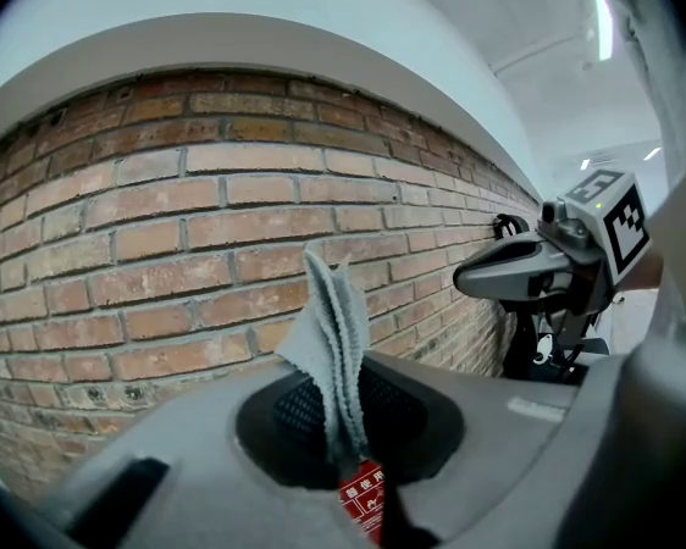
Input: I want to know how far the grey cloth seen at column 333, row 345 is from the camera.
Output: approximately 7.9 cm
Input: Is the surface at column 184, row 205 further away from the camera than the surface at column 292, row 114?
Output: no
Input: Which of the surface at column 454, row 231 and the surface at column 336, row 139 is at the greater distance from the camera?
Output: the surface at column 454, row 231
Input: From where the camera sits, does the surface at column 225, row 370 lie nearer than the surface at column 176, row 323?
Output: no
